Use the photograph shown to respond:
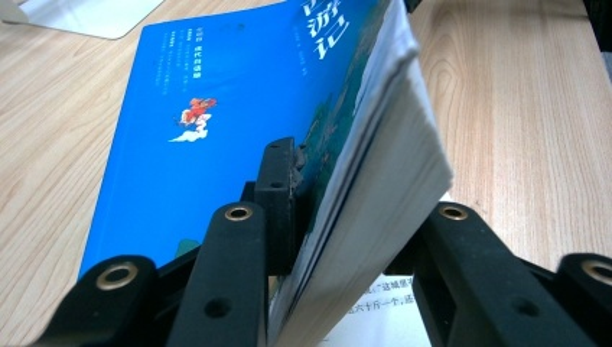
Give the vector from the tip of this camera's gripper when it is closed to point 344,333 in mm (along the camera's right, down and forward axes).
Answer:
(6, 62, 14)

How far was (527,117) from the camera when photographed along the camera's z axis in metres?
0.212

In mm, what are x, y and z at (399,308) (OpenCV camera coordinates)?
(39, 56, 130)

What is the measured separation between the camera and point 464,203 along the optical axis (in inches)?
6.90

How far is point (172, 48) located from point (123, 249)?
0.145 m

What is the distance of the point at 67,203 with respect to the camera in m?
0.181

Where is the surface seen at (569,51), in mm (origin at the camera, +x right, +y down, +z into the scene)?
(215, -100, 254)

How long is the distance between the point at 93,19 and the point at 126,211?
0.810ft

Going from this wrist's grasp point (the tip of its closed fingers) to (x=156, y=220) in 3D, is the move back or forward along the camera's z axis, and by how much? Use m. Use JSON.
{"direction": "forward", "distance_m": 0.031}

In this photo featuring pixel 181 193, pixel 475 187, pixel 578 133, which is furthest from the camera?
pixel 578 133

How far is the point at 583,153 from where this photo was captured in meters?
0.193

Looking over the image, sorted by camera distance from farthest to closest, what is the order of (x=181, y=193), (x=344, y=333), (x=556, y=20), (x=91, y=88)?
(x=556, y=20)
(x=91, y=88)
(x=181, y=193)
(x=344, y=333)

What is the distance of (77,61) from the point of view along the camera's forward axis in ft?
0.850

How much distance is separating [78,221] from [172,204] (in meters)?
0.070

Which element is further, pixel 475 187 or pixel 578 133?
pixel 578 133

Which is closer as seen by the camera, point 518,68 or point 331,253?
point 331,253

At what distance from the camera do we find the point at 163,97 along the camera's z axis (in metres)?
0.189

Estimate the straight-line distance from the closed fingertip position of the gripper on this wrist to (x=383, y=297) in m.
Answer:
0.059

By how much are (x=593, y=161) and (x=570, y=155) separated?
1.3 centimetres

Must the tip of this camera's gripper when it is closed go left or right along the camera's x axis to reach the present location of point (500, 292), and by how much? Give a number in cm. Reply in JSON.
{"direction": "right", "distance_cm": 2.3}

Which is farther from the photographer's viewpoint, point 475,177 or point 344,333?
point 475,177

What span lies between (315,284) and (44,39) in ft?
1.128

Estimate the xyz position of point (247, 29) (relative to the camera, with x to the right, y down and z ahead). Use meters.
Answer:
(-0.041, -0.102, 0.220)

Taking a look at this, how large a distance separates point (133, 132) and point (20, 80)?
0.506 ft

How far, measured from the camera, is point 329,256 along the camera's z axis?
0.229ft

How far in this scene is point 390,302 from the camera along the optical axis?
0.431 feet

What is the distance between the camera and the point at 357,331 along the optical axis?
0.126 meters
